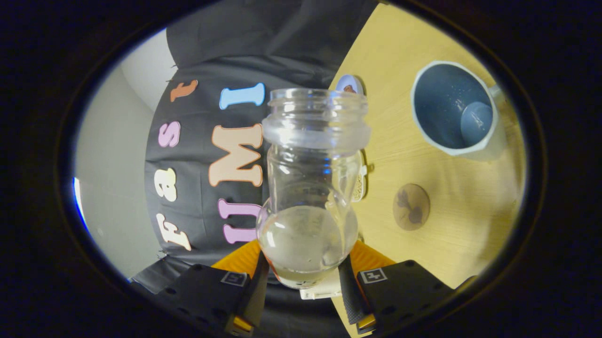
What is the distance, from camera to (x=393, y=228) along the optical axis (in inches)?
9.84

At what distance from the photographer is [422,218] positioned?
18.2 cm

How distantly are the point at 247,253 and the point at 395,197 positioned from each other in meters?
0.273

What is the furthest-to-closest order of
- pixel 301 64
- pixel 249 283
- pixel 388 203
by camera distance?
1. pixel 301 64
2. pixel 388 203
3. pixel 249 283

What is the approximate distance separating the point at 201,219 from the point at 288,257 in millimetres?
950

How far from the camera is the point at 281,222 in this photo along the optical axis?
79 mm

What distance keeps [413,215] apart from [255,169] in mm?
709

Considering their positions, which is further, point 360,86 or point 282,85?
point 282,85

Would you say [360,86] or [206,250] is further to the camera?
[206,250]

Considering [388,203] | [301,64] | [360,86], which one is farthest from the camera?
[301,64]

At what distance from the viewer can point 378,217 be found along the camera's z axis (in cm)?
30.9

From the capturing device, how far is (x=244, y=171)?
75.1 cm

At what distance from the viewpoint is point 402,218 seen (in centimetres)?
23.0

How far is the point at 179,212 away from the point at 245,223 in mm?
509

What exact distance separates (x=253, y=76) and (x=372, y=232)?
107.4 cm

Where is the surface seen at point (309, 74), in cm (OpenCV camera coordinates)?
(2.7, -69.2, 73.6)

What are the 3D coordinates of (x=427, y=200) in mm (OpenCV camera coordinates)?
(188, 44, 178)

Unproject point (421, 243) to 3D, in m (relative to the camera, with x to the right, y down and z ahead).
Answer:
(0.186, 0.126, 0.170)

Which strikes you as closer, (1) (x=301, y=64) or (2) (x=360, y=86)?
(2) (x=360, y=86)

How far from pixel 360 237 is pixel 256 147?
2.150ft

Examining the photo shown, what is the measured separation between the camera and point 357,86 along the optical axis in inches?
13.44

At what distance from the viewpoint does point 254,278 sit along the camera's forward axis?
2.65 inches

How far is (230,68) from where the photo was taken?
709 mm
